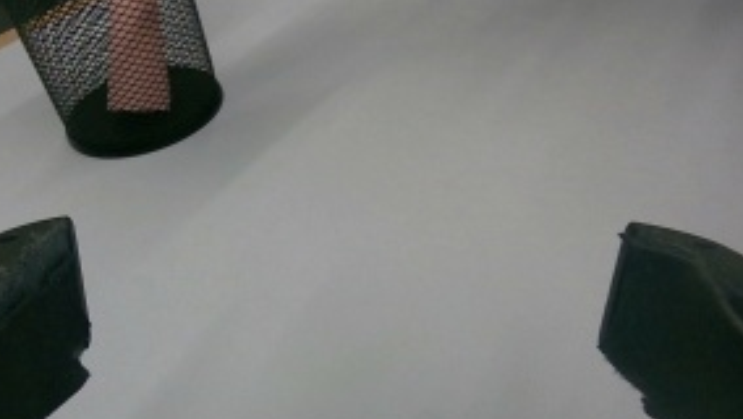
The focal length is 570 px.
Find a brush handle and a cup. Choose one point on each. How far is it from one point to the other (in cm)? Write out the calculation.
Brush handle: pixel (137, 32), depth ~ 24.9 cm
Cup: pixel (121, 64), depth ~ 25.5 cm
Offset in the image plane ~ 1.5 cm
Depth offset = 25.5 - 24.9 = 0.6 cm
Distance = sqrt(offset in the image plane**2 + depth offset**2) = sqrt(1.5**2 + 0.6**2) = 1.6 cm
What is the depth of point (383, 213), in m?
0.213
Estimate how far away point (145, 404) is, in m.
0.166
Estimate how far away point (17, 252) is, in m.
0.079
